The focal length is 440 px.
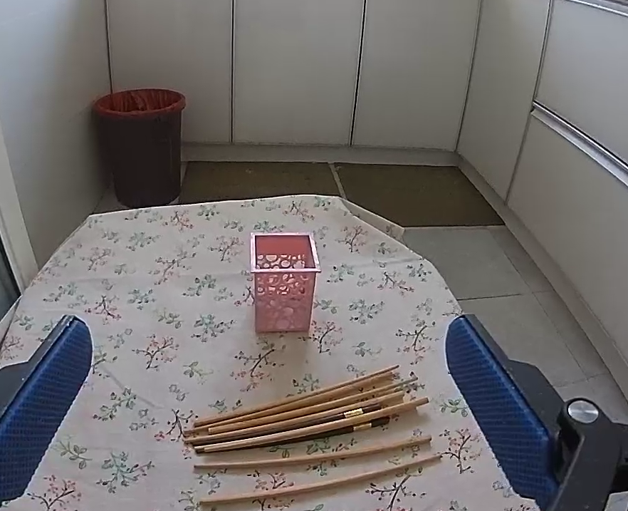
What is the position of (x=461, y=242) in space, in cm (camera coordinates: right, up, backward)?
(42.0, 2.9, -120.9)

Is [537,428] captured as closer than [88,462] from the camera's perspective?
Yes

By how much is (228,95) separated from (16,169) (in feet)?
2.504

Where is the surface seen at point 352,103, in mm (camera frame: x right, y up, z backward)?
(133, 492, -1379)

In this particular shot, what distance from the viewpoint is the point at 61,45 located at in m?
0.821

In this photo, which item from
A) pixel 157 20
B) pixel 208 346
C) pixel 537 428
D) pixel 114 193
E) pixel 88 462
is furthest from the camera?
pixel 114 193

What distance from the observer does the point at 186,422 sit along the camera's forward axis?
0.422m

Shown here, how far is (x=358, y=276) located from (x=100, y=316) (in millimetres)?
364

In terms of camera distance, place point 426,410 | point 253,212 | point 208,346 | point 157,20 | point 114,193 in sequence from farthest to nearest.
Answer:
point 114,193
point 157,20
point 253,212
point 208,346
point 426,410

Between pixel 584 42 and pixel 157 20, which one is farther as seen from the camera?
pixel 157 20

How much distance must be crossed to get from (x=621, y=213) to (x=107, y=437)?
966 mm

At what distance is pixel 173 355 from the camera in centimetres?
49.1

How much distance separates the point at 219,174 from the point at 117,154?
0.380m

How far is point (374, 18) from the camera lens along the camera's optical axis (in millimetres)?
1209

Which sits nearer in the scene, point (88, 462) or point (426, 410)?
point (88, 462)

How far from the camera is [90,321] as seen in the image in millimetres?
512

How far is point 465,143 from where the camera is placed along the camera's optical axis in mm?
1460

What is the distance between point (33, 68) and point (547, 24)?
4.041 feet

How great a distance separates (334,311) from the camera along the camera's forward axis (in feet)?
1.911

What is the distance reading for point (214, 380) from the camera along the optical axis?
1.542 feet

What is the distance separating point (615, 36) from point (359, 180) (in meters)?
0.936

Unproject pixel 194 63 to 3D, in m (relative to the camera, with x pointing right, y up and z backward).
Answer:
(-0.362, 0.585, -1.224)

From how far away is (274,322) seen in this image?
53.0 cm
